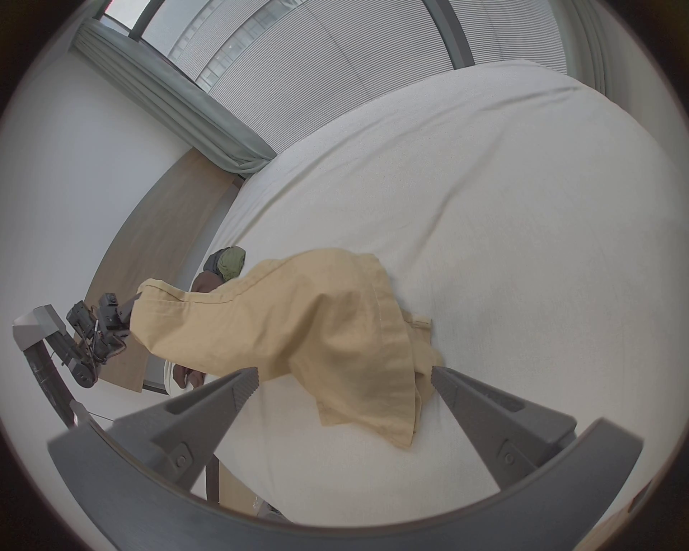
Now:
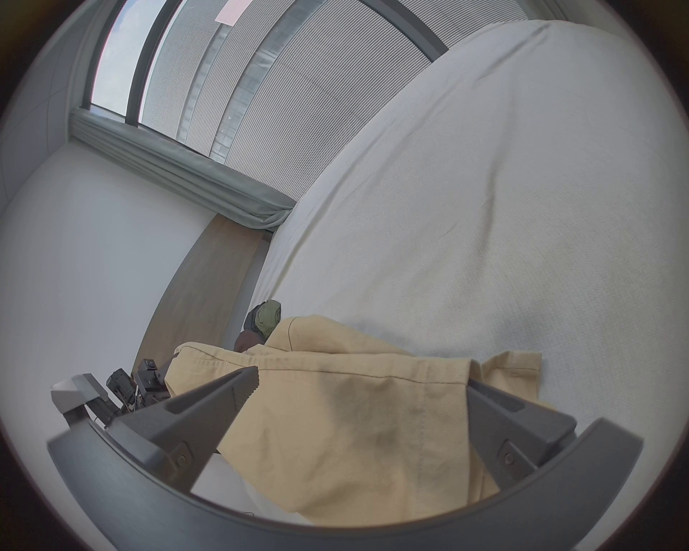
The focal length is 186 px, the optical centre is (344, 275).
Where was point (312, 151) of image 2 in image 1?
[308, 109]
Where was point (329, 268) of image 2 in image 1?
[301, 229]
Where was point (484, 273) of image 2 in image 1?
[416, 262]
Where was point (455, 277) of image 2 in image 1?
[397, 259]
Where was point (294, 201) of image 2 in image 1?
[274, 153]
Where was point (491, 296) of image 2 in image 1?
[416, 277]
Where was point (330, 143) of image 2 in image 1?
[328, 107]
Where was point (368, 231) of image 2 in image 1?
[342, 206]
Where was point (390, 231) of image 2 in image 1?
[360, 213]
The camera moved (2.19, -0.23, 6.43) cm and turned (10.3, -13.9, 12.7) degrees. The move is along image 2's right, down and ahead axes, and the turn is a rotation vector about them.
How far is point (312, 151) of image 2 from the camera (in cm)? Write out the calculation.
In image 1: (308, 109)
Lens distortion: too large to triangulate
Depth: about 103.7 cm
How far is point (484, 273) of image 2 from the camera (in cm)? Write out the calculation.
In image 1: (416, 262)
Lens distortion: too large to triangulate
Depth: about 13.3 cm
